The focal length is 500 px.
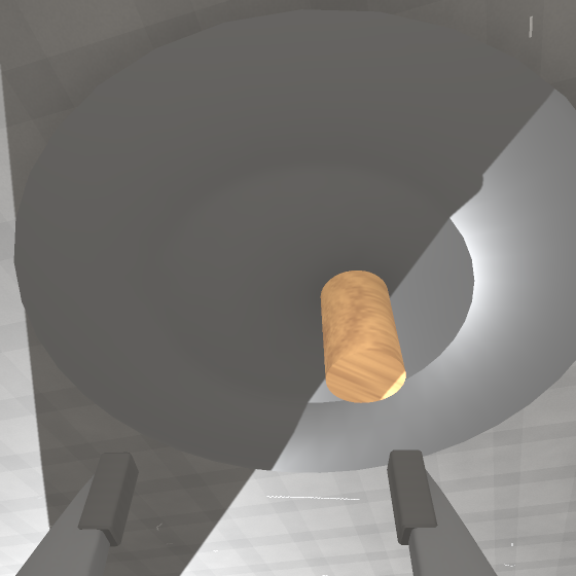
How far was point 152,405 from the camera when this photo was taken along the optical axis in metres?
0.227

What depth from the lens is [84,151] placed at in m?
0.145

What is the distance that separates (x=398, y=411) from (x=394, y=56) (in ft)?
0.522

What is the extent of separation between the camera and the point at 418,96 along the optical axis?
5.33 inches

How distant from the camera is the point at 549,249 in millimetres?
169

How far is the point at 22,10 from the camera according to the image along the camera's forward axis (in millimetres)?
133

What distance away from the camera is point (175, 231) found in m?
0.174

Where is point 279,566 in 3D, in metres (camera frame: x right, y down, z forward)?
(-0.007, 0.207, 0.375)

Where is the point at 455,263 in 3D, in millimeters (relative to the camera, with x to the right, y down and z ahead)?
(60, -9, 182)

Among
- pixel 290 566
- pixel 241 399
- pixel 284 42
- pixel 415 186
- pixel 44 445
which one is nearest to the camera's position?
pixel 284 42

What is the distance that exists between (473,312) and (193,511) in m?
0.223

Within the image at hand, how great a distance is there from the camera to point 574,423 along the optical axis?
254 mm

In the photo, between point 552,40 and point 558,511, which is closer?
point 552,40

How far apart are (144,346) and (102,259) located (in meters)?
0.047

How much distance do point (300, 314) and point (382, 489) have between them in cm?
15.5

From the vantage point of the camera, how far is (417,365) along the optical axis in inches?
8.63

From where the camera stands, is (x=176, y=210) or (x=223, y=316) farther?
(x=223, y=316)

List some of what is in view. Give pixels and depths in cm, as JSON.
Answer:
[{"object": "cylinder", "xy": [360, 338], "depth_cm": 15.9}]
